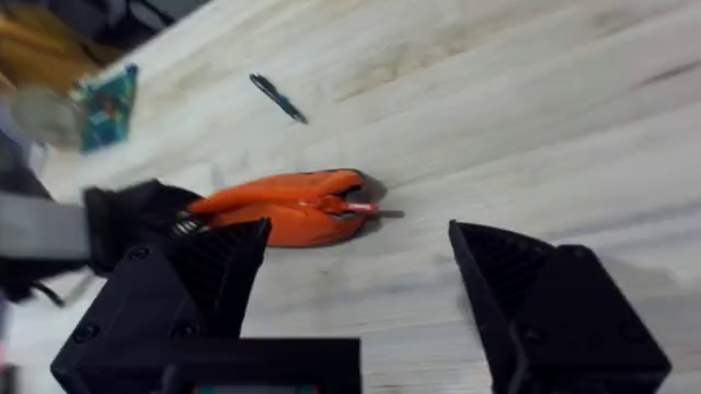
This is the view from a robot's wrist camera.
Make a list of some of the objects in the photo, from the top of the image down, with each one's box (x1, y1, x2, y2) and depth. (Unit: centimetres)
1. teal snack bag: [79, 65, 138, 153], 81.6 cm
2. dark blue pen: [250, 73, 308, 124], 59.6 cm

